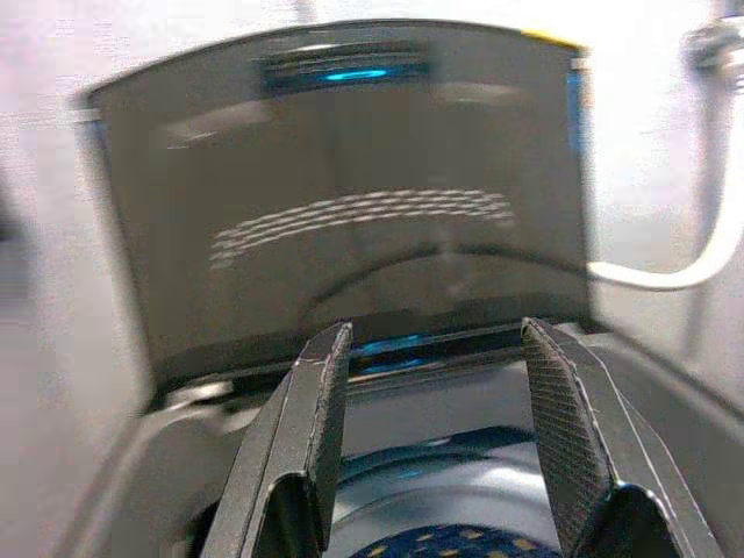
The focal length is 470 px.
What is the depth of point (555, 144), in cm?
43.3
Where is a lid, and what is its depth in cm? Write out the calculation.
Pixel: (376, 174)
Opposite edges: (121, 224), (577, 150)
Size in pixels = sqrt((577 - 121)**2 + (224 - 150)**2) = 462 px
Real size ~ 40.4 cm
Depth = focal length * real size / size in pixels = 470 * 40.4 / 462 = 41.1 cm
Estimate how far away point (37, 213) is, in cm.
51.5
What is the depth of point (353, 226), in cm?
42.5
